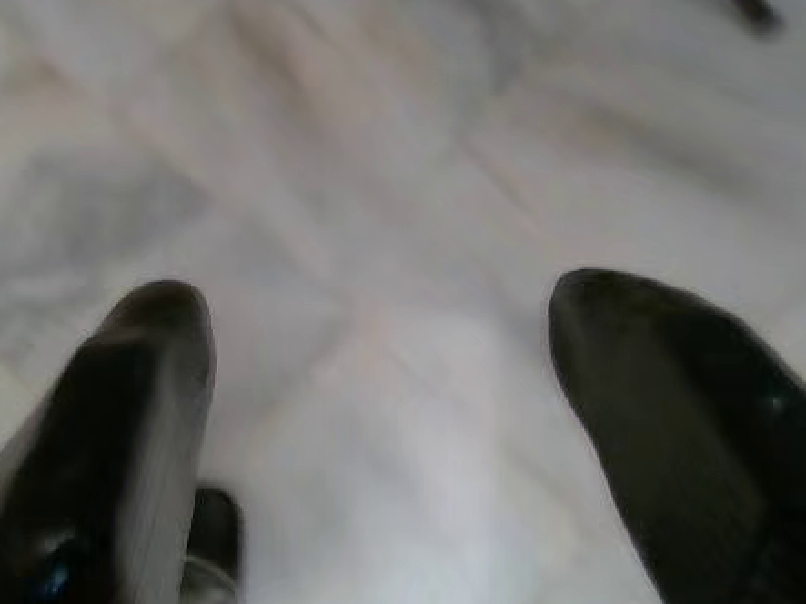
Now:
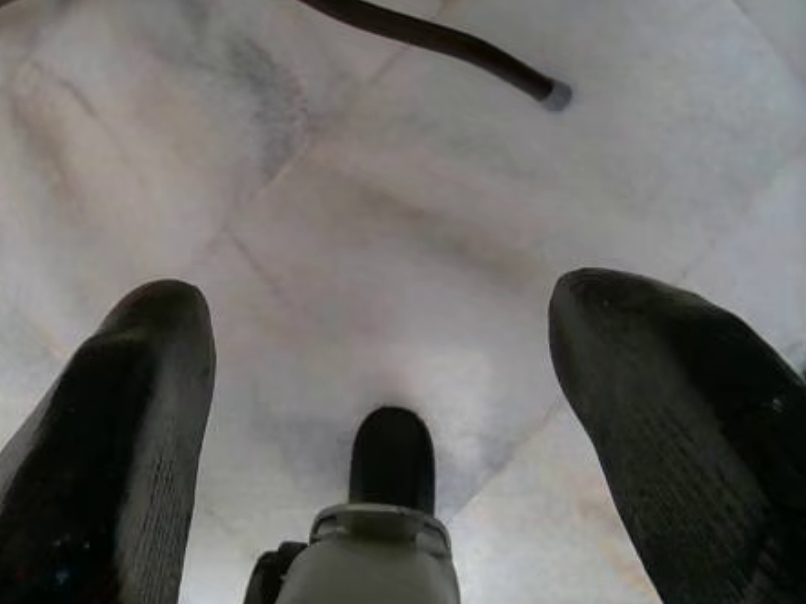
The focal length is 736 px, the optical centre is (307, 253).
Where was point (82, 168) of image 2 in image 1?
[311, 82]
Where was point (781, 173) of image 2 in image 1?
out of view
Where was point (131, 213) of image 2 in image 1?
[364, 125]
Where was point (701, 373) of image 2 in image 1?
on the gripper
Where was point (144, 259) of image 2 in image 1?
[379, 168]
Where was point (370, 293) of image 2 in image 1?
[603, 201]
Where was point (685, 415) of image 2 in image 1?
on the gripper
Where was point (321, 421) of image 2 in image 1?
hidden
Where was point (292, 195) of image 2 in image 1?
[522, 110]
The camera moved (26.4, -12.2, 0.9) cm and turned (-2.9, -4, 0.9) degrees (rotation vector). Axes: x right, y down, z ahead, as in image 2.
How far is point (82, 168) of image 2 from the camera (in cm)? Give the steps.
Same point in image 1: (311, 82)
Lens distortion: small
Corrected for the turn = (311, 82) rotated by (2.9, 4, -0.9) degrees = (360, 41)
Parallax in x = 360 - 82 = 278 px
Pixels from centre = 360 - 307 = 53 px
Depth = (focal length · move right - pixels from centre · move ahead) / parallax = (736 · 26.4 - 53 · 0.9) / 278 = (19430.4 - 47.7) / 278 = 19382.7 / 278 = 69.7 cm
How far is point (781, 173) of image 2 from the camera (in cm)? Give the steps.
Same point in image 1: out of view, so can't triangulate
Depth ≈ 62.7 cm
